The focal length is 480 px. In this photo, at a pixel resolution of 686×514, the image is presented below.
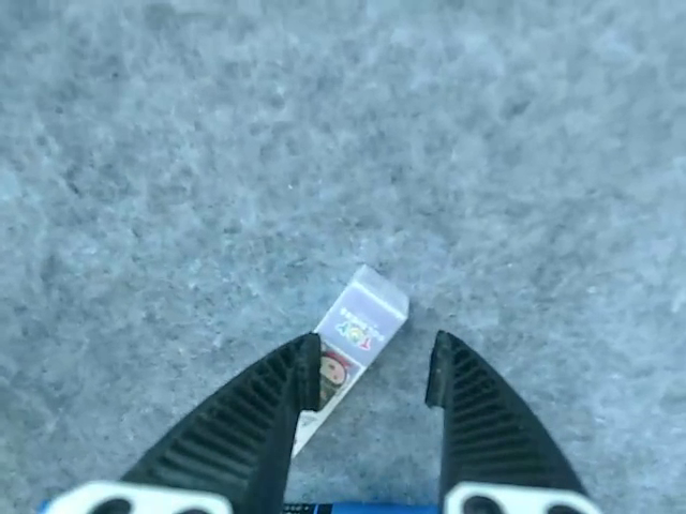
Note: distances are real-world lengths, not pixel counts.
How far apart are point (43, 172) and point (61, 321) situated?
0.044 metres

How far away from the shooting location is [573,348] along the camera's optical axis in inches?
4.94

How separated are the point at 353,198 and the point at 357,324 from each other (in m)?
0.031

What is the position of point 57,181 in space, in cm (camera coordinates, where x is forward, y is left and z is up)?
(12.8, 7.8, 2.0)

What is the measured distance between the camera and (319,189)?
120mm

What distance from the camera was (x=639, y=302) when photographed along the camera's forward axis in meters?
0.120

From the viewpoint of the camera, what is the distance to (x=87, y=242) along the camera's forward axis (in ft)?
0.435

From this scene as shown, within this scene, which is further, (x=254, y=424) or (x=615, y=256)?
(x=615, y=256)

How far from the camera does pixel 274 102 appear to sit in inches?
4.50

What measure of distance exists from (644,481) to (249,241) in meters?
0.128

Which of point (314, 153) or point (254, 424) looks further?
point (314, 153)

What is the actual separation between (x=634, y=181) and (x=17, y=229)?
6.26 inches

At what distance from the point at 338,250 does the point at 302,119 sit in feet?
0.109

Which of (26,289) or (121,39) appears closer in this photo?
(121,39)

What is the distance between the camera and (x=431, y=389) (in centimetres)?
11.5

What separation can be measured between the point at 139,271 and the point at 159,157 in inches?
1.29

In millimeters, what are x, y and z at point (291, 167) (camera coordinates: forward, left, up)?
(119, 16, 22)

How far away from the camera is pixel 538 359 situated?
0.419 ft

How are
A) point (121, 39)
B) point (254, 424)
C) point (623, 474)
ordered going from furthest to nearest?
point (623, 474) > point (121, 39) > point (254, 424)

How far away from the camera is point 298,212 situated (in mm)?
122

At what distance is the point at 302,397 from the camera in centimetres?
11.4

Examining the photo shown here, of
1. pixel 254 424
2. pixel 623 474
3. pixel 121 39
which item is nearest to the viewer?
pixel 254 424

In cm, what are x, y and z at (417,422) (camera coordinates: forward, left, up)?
(13.9, -1.8, -4.7)
